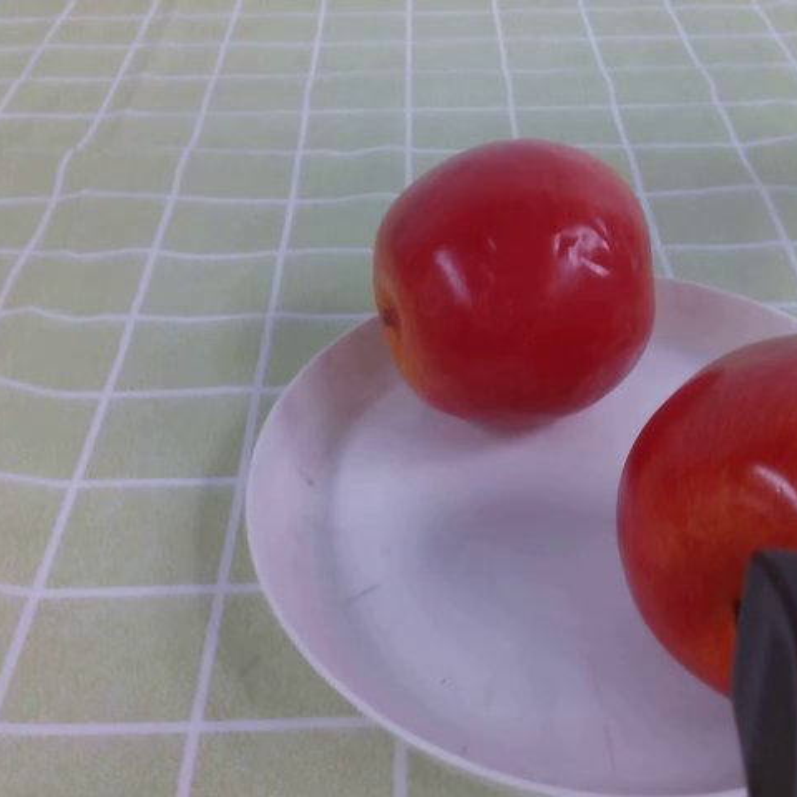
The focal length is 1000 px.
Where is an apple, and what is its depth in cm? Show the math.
Position in the image: (515, 266)
Edges: (513, 140), (513, 424)
Apparent span = 424 − 140 = 284 px
Real span ≈ 7.6 cm
Depth = focal length × real span / apparent span = 1000 × 7.6 / 284 = 26.8 cm
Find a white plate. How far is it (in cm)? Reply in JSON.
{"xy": [434, 552], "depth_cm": 27.1}
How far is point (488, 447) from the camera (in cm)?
30.1
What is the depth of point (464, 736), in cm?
23.2
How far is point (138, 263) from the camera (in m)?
0.382
